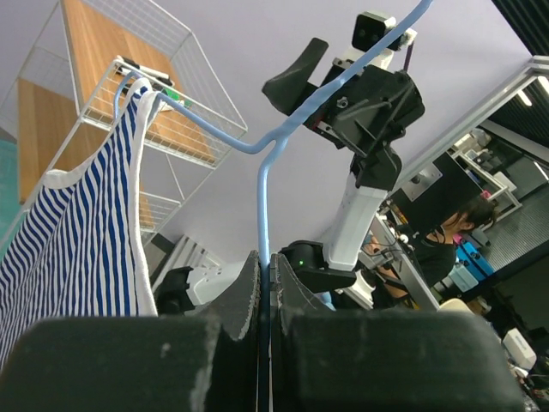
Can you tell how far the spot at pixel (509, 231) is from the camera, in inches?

162.1 in.

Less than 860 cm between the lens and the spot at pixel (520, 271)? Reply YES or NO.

YES.

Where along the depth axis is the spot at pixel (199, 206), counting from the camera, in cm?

94.6 cm.

